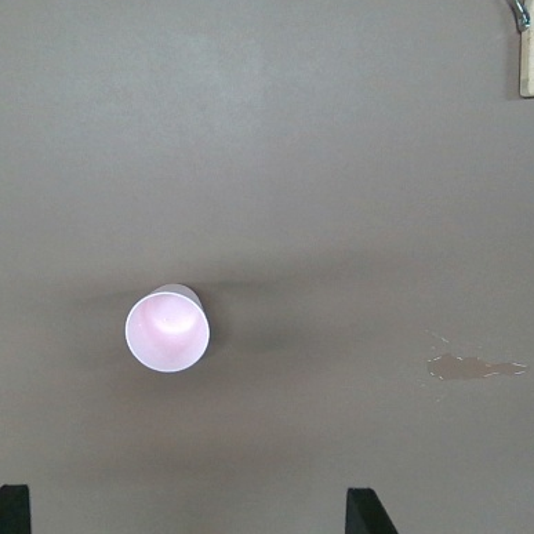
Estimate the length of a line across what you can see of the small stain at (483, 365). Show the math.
Real span ≈ 10.2 cm
Edge pixels: (428, 367), (519, 364)
Apparent span = √((519 - 428)² + (367 - 364)²) = 91 px
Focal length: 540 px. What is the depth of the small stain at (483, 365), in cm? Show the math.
Depth = focal length · real span / apparent span = 540 · 10.2 / 91 = 60.5 cm
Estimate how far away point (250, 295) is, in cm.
56.6
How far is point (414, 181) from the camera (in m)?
0.539
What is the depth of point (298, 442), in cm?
60.8
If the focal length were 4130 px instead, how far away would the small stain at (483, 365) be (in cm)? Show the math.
Depth = focal length · real span / apparent span = 4130 · 10.2 / 91 = 462.9 cm
